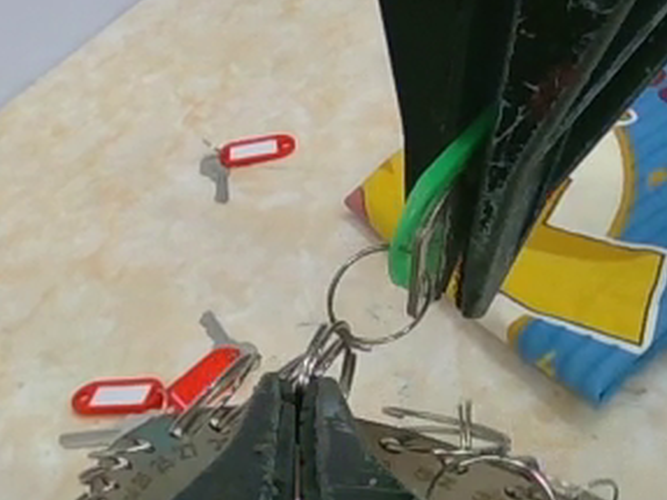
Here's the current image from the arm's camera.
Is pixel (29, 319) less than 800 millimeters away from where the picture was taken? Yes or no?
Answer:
Yes.
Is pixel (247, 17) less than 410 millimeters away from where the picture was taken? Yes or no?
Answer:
No.
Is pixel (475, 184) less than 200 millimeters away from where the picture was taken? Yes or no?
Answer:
Yes.
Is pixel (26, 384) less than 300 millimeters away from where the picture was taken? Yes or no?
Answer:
No.
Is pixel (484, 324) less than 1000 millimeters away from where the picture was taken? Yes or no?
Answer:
Yes.
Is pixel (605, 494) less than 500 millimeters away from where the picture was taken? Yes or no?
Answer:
Yes.
